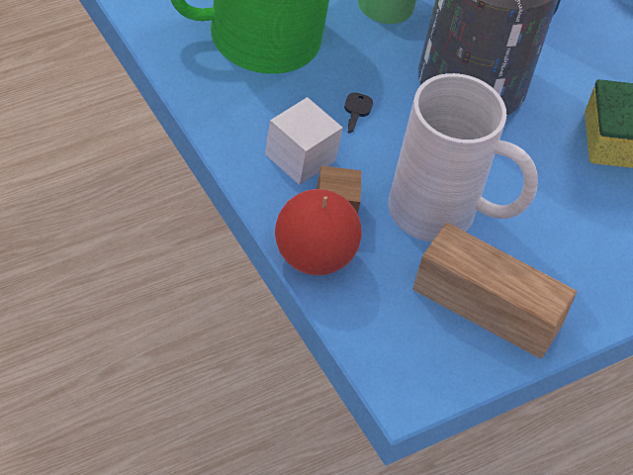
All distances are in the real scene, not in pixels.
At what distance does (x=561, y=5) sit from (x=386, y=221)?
0.292 m

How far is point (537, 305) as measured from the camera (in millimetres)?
1137

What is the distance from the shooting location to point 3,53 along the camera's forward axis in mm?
2414

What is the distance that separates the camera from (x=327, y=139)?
121.5 centimetres

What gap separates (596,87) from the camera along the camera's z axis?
1.282 m

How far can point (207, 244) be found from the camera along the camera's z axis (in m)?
2.246

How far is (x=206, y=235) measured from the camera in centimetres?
225.6

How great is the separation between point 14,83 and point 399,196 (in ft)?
4.239

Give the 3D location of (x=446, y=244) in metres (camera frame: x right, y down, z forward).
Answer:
(0.091, 0.005, 1.159)

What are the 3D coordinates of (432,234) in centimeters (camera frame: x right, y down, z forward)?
(8.4, -0.3, 120.7)

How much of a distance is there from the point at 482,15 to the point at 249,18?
0.583ft

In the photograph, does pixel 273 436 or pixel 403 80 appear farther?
pixel 273 436

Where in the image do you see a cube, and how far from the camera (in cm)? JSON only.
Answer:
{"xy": [303, 141], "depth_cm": 120.7}

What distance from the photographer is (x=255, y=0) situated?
1.240 meters

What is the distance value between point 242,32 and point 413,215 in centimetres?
20.2

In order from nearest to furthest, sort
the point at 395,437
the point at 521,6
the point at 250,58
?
the point at 395,437, the point at 521,6, the point at 250,58

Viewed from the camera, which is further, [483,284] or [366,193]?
[366,193]

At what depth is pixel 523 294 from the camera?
1141 mm

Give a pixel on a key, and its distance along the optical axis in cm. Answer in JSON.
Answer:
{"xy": [357, 108], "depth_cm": 128.2}
